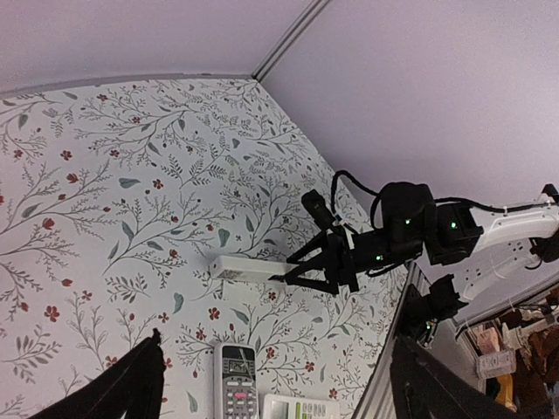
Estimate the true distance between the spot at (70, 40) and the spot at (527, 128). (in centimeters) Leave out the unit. 96.0
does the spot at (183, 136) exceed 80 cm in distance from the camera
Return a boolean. False
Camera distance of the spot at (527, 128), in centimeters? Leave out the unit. 53.6
